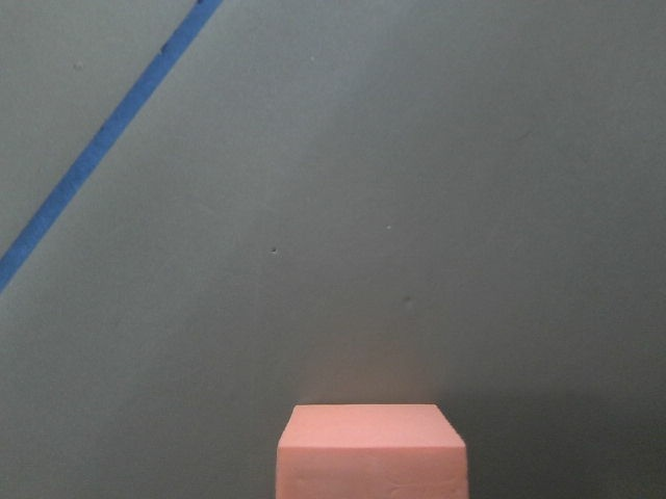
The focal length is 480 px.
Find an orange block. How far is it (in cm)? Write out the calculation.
Location: (396, 451)
Opposite edges: (278, 451), (465, 451)
Span in the image = 465 - 278 = 187 px
Real span ≈ 6.1 cm
Depth = focal length · real span / span in the image = 480 · 6.1 / 187 = 15.7 cm
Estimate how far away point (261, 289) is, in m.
0.221
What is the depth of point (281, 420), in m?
0.216
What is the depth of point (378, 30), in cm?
22.8
